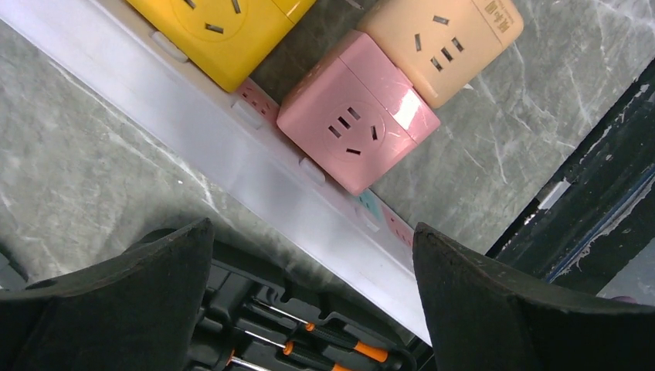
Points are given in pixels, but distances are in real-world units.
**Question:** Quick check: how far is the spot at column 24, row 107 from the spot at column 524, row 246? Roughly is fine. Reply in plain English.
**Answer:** The actual distance between the spot at column 24, row 107 and the spot at column 524, row 246 is close to 376 millimeters.

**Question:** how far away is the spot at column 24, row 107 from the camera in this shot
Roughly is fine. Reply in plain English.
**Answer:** The distance between the lens and the spot at column 24, row 107 is 200 millimeters.

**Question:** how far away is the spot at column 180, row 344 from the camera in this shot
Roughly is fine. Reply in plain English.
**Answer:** In this image, the depth of the spot at column 180, row 344 is roughly 114 millimeters.

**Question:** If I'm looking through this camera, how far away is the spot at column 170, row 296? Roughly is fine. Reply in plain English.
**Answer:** The distance from the camera to the spot at column 170, row 296 is 106 millimeters.

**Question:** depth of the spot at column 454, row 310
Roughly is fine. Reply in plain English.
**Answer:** In camera coordinates, the spot at column 454, row 310 has a depth of 99 millimeters.

